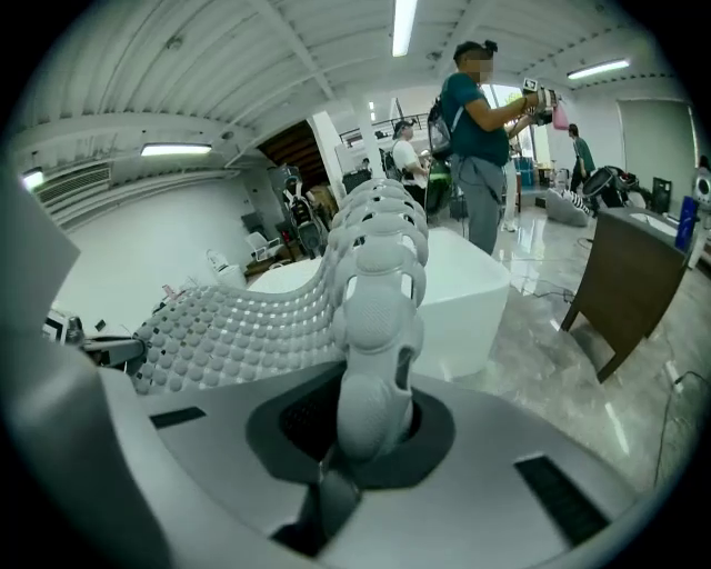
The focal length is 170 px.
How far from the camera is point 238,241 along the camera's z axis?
3.38 meters

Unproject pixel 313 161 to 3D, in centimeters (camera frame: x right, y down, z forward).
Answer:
(-104.9, -287.4, 342.9)

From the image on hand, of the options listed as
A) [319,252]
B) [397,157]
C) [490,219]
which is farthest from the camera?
[319,252]

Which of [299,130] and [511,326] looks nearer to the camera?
[511,326]

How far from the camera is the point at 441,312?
431 millimetres

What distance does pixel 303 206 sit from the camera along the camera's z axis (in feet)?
6.93

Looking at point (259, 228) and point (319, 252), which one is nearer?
point (319, 252)

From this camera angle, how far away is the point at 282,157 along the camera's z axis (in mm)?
3091

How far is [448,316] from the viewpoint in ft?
1.44

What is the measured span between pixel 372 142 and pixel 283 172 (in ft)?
5.88

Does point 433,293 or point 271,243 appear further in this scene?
point 271,243

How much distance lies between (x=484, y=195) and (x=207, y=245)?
414.4 cm

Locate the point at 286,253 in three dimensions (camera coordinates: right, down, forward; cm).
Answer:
(-145.2, -56.8, 321.2)

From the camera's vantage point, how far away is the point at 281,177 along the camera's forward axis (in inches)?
112.03

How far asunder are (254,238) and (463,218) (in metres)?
3.82

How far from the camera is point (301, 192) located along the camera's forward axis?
209.3cm

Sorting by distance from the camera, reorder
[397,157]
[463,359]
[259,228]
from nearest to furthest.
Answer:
[463,359]
[397,157]
[259,228]

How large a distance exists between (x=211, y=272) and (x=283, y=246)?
1545mm

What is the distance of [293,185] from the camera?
206.8cm

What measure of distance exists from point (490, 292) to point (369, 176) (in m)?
3.02

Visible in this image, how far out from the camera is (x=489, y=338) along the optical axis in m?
0.52

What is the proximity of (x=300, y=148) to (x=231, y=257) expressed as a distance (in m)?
2.85

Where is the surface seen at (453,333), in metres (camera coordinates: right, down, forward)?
(0.311, 0.169, 0.487)
